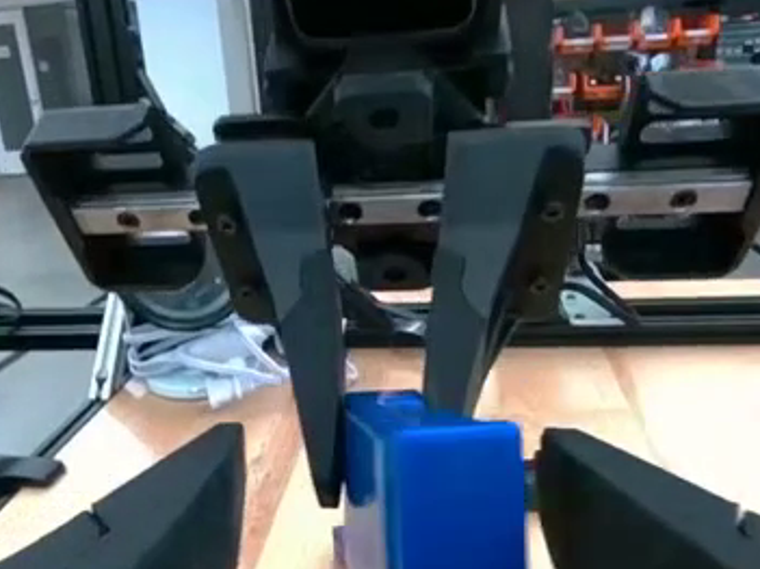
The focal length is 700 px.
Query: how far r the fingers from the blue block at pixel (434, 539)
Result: Approximately 26 mm.
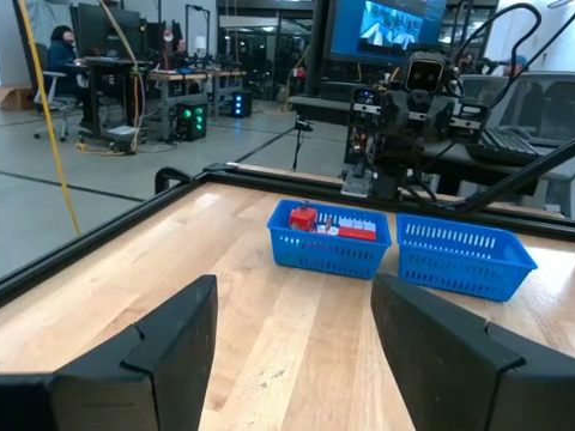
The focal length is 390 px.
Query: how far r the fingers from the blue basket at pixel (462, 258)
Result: Approximately 389 mm.
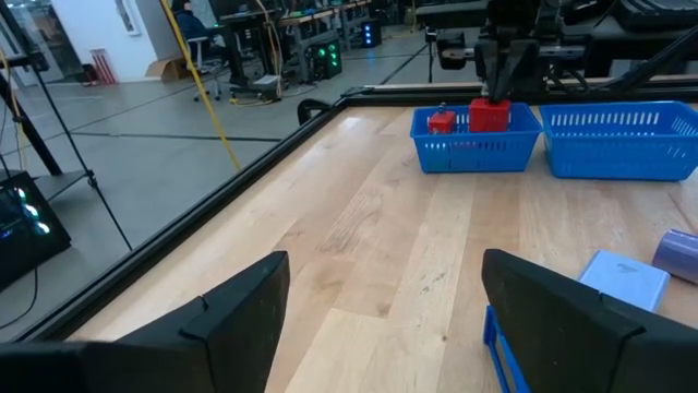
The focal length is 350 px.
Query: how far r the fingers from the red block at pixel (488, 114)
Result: Approximately 381 mm.
